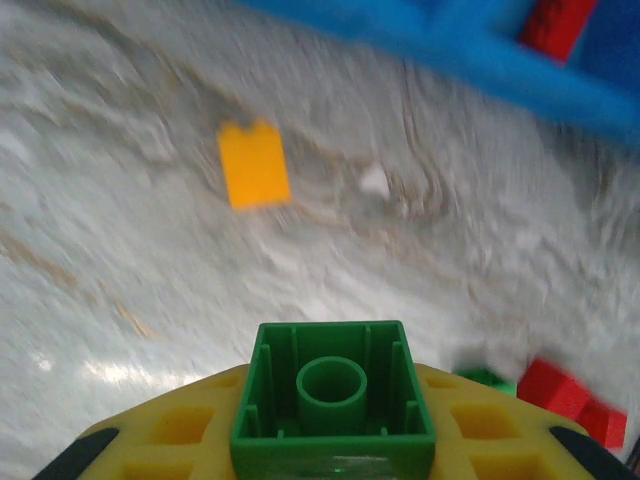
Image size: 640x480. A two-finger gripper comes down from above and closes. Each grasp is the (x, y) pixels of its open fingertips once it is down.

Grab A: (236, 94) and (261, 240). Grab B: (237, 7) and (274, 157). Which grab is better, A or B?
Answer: A

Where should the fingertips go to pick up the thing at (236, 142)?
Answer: [[202, 174], [296, 164]]

